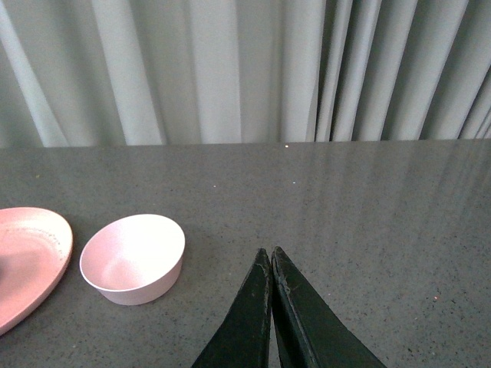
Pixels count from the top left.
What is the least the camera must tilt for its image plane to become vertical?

32°

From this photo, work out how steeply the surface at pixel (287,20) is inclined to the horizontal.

83°

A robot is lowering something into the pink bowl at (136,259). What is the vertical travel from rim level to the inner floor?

4.0 centimeters

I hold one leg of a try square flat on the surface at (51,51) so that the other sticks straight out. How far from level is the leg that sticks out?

4°

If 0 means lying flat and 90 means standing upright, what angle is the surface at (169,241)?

62°

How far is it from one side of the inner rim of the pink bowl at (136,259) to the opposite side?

10.8 centimeters

